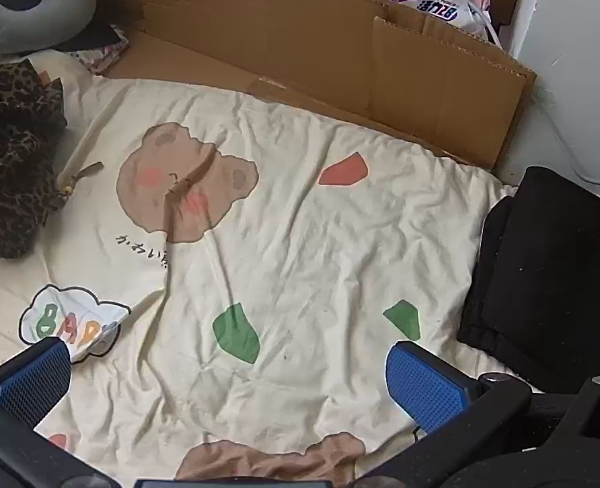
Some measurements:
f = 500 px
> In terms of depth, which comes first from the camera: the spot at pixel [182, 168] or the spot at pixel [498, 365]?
the spot at pixel [498, 365]
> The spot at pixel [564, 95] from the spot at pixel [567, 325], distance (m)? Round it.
0.31 m
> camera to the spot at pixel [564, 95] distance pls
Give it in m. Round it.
0.61 m
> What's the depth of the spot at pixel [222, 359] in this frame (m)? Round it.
0.58 m
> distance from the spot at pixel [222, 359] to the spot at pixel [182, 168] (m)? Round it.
0.30 m
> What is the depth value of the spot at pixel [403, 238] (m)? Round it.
0.68 m
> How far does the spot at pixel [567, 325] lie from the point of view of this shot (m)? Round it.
0.58 m
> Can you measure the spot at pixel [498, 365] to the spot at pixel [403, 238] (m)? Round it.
0.22 m
